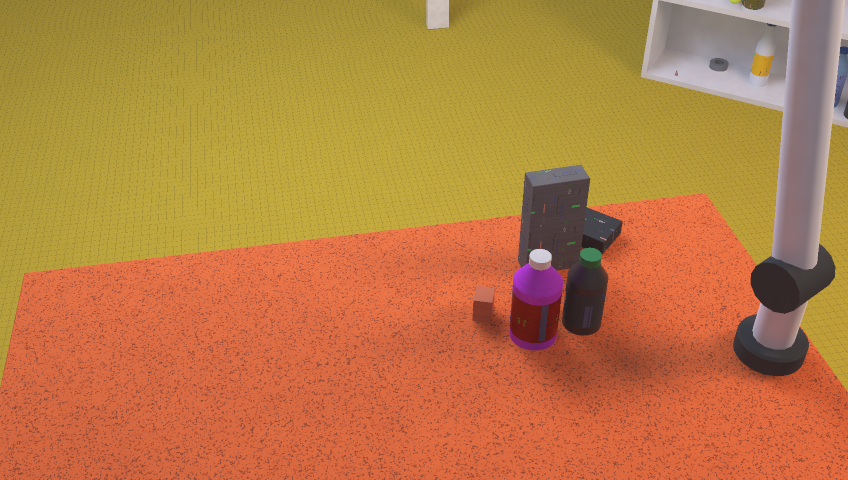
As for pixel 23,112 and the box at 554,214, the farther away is pixel 23,112.
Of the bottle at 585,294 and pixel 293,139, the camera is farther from pixel 293,139.
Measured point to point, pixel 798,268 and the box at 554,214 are 0.36 m apart.
